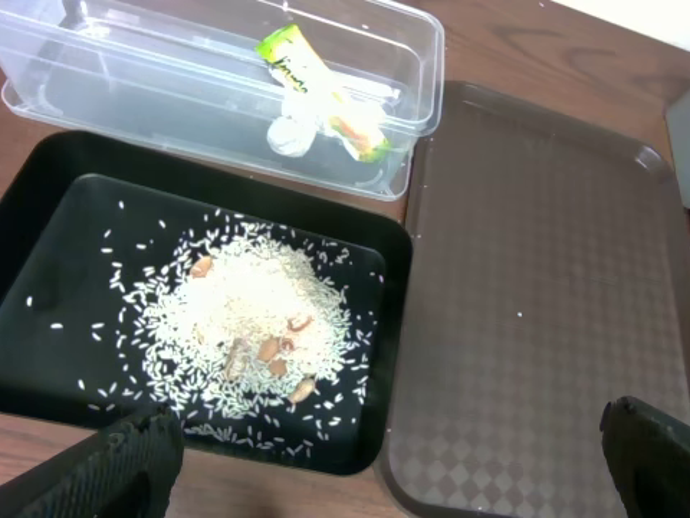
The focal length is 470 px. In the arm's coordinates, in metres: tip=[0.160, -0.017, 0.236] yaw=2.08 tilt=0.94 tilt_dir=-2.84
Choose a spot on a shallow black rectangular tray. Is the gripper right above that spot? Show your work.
Shallow black rectangular tray: pixel (6, 366)
Going straight down, the gripper lands at: (281, 466)
Error right in the picture ≈ -0.175 m
Error up in the picture ≈ 0.053 m
Picture right, in the arm's axes = (cos(yaw), sin(yaw)) = (cos(2.08), sin(2.08)) = (-0.487, 0.873)
Picture up, in the arm's axes = (-sin(yaw), cos(yaw)) = (-0.873, -0.487)
Move = error right × picture right + error up × picture up = -0.175 × (-0.487, 0.873) + 0.053 × (-0.873, -0.487) = (0.039, -0.179) m
Goal = tip + move = (0.160, -0.017) + (0.039, -0.179) = (0.199, -0.196) m
Length of the move = √(0.039² + (-0.179)²) = 0.183 m
Lined up (within 0.02 m)? 0.183 ≥ 0.02, so no
